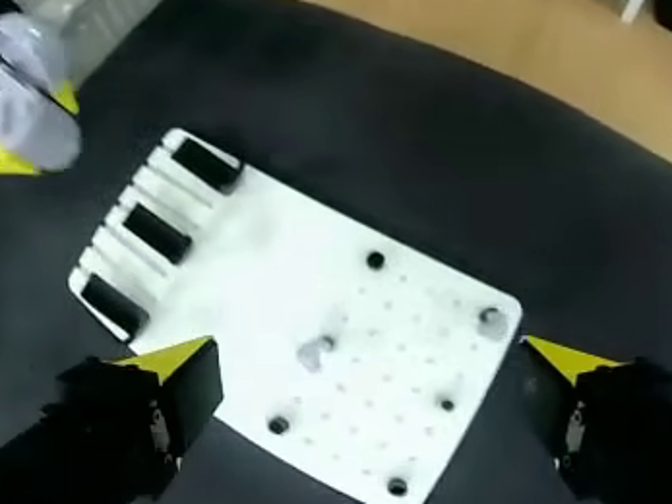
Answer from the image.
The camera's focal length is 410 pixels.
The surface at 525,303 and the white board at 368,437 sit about 133 mm from each other.
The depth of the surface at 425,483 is 219 mm.
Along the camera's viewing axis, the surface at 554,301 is 249 mm out.
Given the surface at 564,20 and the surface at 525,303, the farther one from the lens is the surface at 564,20.
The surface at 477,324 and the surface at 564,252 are 85 mm apart.
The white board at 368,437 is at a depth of 231 mm.
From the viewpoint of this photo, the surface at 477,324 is 245 mm away.
